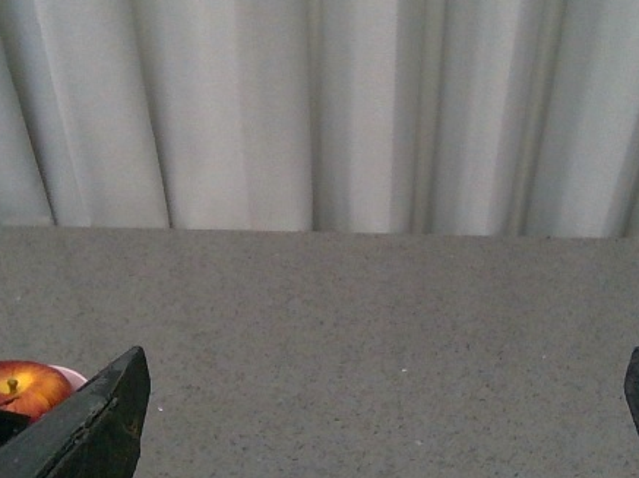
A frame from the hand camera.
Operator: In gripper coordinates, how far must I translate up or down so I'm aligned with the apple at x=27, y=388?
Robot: It's 7.9 inches down.
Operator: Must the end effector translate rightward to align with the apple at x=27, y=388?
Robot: no
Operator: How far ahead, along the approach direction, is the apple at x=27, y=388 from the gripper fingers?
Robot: 7.5 inches from the fingertips.
